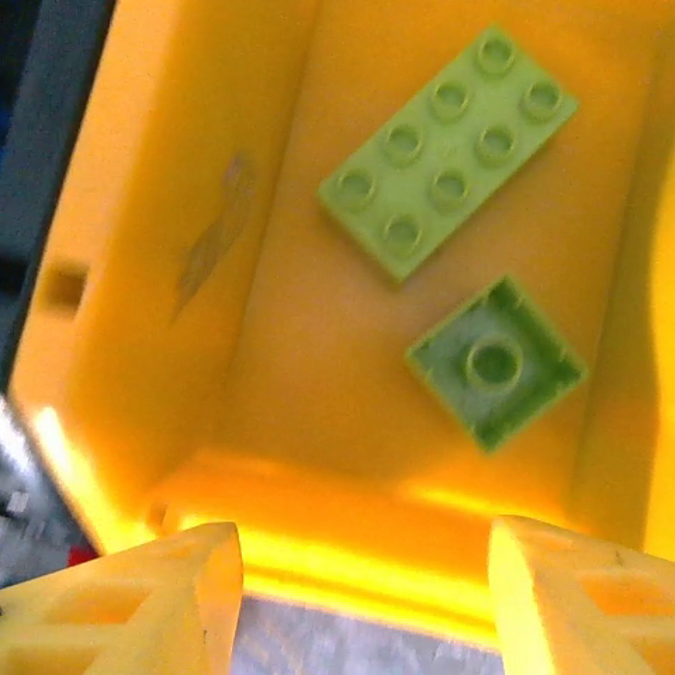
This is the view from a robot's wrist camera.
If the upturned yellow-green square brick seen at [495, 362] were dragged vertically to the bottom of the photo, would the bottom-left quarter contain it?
no
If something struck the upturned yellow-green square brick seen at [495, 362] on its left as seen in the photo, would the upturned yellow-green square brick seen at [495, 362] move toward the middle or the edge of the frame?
the edge
